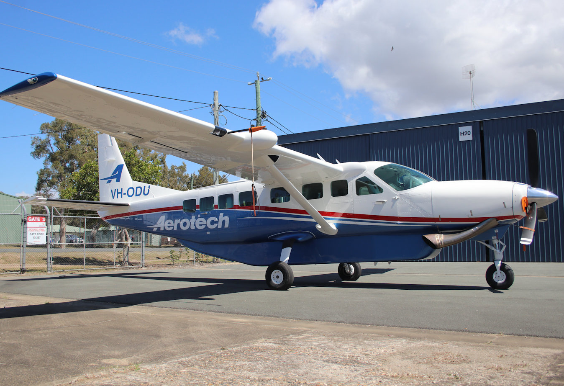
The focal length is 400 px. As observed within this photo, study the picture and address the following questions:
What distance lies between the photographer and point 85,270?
17219mm

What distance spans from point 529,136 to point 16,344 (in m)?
11.0

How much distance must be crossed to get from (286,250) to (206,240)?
10.0ft

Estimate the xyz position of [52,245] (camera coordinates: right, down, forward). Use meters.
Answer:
(-9.07, 2.06, 15.51)

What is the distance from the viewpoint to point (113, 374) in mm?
3381

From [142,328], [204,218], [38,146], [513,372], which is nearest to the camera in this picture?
[513,372]

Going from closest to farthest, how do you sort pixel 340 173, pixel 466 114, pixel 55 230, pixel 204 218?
pixel 340 173, pixel 204 218, pixel 466 114, pixel 55 230

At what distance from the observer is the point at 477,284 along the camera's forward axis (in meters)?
9.80

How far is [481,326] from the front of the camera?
5.25m

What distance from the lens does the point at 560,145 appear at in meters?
17.3

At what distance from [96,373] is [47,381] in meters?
0.37

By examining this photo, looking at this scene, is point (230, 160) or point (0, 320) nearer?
point (0, 320)

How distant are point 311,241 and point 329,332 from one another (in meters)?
5.85

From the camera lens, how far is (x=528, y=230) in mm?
8559

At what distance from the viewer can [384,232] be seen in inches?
388

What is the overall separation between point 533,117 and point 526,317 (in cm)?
1499

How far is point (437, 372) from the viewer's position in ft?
11.1

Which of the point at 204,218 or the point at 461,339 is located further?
the point at 204,218

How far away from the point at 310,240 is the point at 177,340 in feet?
21.5

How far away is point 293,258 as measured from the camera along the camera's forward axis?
11.1 metres

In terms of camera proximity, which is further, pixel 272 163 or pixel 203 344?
pixel 272 163

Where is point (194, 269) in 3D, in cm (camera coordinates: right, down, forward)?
(-392, 345, 1786)

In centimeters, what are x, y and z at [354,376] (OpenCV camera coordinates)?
(59, 149, 329)
